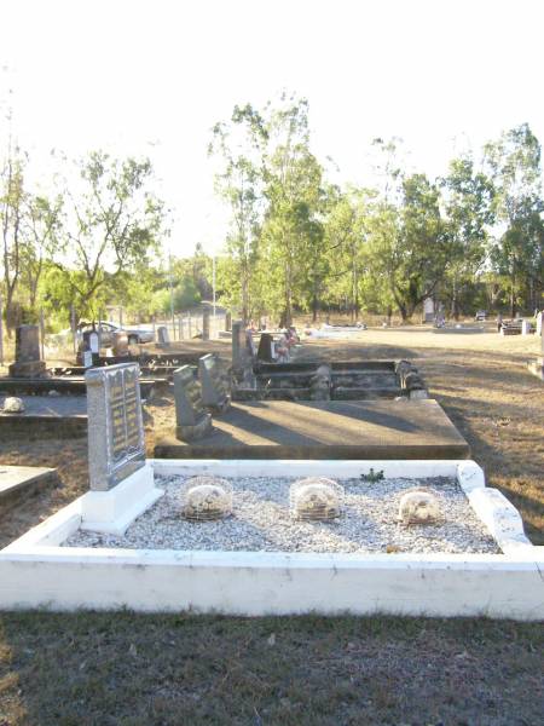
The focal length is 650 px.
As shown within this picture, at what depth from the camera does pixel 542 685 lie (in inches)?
123

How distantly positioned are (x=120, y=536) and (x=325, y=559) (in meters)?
1.65

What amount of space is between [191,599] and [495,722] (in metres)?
1.80

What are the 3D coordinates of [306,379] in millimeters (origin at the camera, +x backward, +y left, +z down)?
(-13477, -717, 340)

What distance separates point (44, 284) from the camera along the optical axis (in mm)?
24219

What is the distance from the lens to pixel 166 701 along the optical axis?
118 inches

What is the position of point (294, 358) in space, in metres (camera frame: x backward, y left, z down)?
(-19.64, -0.68, -0.13)

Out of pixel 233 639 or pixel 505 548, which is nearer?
pixel 233 639

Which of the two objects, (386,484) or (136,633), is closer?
(136,633)

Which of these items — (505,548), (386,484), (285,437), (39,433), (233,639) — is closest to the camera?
(233,639)

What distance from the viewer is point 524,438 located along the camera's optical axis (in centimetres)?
860

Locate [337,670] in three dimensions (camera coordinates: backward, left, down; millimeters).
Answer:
(-3236, -329, 1537)

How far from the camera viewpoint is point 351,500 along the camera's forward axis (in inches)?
216

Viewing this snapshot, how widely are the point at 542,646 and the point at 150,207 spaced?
73.1ft

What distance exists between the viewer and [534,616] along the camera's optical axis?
3.76 metres

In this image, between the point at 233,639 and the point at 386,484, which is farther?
the point at 386,484

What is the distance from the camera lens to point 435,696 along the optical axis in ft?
9.93

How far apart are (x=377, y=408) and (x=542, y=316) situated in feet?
51.1

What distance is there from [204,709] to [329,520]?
7.23 ft

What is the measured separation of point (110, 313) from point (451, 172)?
2532cm

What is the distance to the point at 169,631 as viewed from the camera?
12.0ft

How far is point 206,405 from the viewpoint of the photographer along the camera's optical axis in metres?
9.04

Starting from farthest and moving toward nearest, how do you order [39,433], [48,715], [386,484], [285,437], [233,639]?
[39,433] > [285,437] > [386,484] > [233,639] > [48,715]
